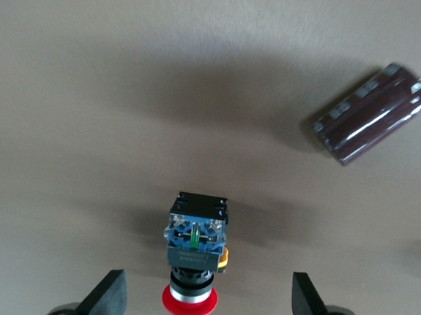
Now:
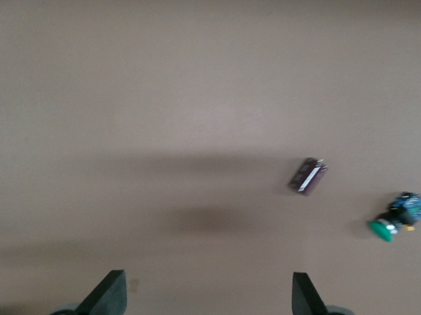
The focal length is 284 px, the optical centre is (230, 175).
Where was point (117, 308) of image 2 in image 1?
on the gripper
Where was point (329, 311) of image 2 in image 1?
on the gripper
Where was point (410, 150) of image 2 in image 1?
out of view
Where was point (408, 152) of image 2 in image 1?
out of view
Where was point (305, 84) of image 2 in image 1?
out of view
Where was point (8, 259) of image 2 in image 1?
out of view
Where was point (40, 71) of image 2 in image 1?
out of view
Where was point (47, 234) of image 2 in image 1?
out of view
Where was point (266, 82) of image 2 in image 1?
out of view
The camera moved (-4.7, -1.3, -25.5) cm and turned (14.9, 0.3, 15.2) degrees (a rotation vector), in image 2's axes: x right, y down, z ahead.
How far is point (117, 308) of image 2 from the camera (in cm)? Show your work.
Same point in image 1: it moves with the camera, so can't triangulate
Estimated depth ≈ 14.0 cm
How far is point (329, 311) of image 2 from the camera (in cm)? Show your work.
Same point in image 1: it moves with the camera, so can't triangulate
Estimated depth ≈ 11.2 cm
